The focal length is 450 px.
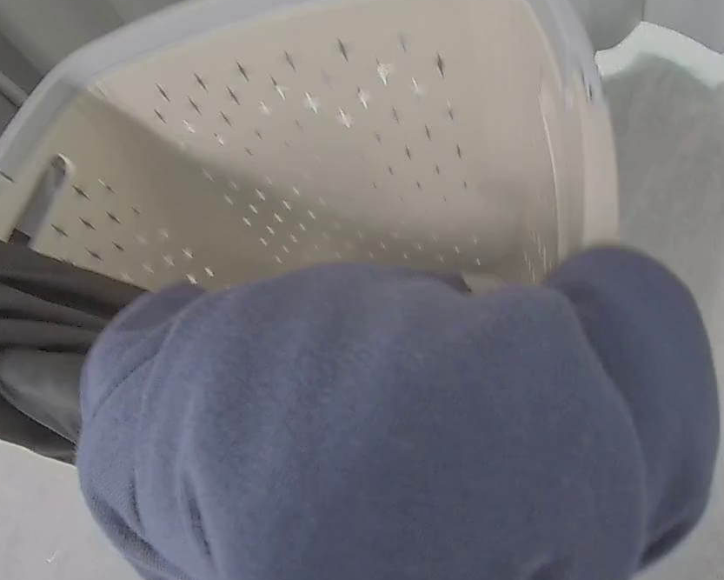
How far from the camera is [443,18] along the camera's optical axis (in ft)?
0.77

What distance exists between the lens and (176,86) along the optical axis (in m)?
0.32

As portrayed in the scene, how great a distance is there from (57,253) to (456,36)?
33.3 centimetres

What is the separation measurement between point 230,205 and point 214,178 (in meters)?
0.04

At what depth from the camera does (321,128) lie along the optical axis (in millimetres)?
337

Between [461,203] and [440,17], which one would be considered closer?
[440,17]

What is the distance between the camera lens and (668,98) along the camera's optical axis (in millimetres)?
535

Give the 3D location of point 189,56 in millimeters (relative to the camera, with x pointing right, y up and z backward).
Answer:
(-124, 172, -291)

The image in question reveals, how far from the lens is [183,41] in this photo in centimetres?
28.4

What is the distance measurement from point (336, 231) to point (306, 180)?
0.261 ft

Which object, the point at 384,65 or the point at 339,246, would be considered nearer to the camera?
the point at 384,65

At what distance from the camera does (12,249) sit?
0.25m

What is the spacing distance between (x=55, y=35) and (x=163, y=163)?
1.465ft

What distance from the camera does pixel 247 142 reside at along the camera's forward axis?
14.34 inches

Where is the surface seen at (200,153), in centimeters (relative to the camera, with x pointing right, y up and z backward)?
(-14.6, 12.5, -38.6)

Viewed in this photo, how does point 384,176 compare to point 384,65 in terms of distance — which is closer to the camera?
point 384,65

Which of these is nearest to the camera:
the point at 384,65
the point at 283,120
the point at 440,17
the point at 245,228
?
the point at 440,17

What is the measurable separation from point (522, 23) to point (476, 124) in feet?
0.31

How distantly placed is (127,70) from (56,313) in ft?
0.66

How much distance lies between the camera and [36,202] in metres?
0.30

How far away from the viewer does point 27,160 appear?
28.8 cm

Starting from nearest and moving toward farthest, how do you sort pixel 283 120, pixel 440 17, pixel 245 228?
pixel 440 17 < pixel 283 120 < pixel 245 228

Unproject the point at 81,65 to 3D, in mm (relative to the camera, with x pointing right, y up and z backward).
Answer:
(-224, 182, -299)
